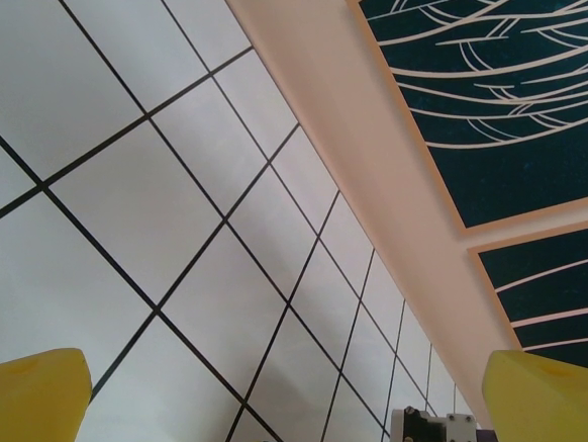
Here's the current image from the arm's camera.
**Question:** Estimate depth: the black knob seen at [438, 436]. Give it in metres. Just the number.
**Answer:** 0.240

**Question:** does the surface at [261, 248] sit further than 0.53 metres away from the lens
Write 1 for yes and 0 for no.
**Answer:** 0

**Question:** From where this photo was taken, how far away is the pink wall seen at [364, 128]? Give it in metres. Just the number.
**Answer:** 0.495

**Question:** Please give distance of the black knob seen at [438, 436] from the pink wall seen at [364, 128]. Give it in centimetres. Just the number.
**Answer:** 35.2

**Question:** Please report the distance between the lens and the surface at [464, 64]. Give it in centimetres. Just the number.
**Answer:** 42.1

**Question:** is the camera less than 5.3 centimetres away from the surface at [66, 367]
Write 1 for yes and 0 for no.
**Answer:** 0

